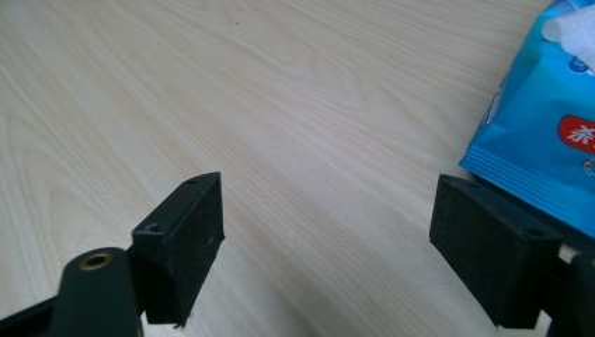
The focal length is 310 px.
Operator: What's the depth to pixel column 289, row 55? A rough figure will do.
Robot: 22 cm
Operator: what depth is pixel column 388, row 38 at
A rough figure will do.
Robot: 23 cm
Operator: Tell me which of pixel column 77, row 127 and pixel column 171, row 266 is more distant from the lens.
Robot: pixel column 77, row 127
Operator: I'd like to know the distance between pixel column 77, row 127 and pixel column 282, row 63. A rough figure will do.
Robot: 14 cm
